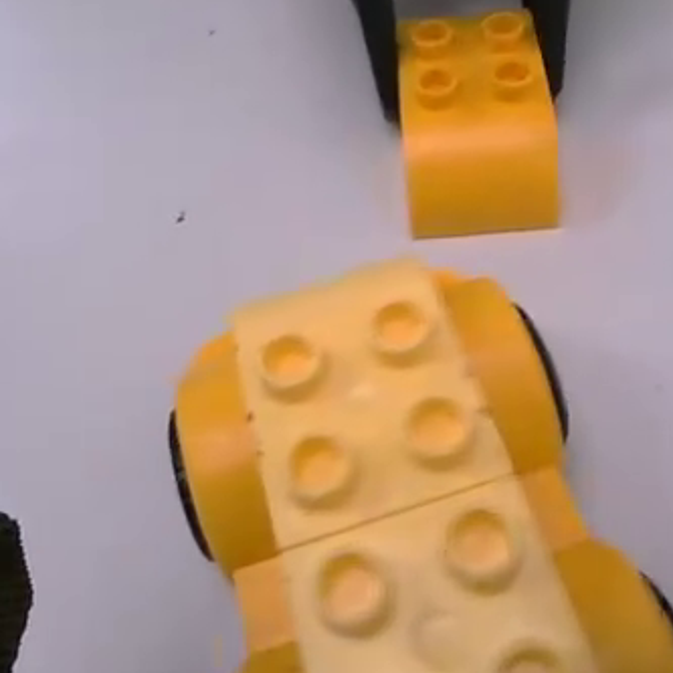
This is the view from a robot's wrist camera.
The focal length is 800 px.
Query: If detections are sorted by top-left-origin y in ascending order, which comes first, the plain-sided yellow block seen at (477, 114) or the black wheel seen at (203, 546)?
Result: The plain-sided yellow block.
Query: Would a line sliding down from the top of the photo reach the black wheel before the plain-sided yellow block seen at (477, 114)?
Result: No.
Query: In the camera image, which way does the gripper travel when it goes straight from the plain-sided yellow block seen at (477, 114) over to the black wheel: left or right?
Result: Left.
Query: From the viewpoint of someone standing in front of the camera but facing away from the lens, on which side, right or left, does the plain-sided yellow block seen at (477, 114) sit relative to the black wheel?
Result: Right.
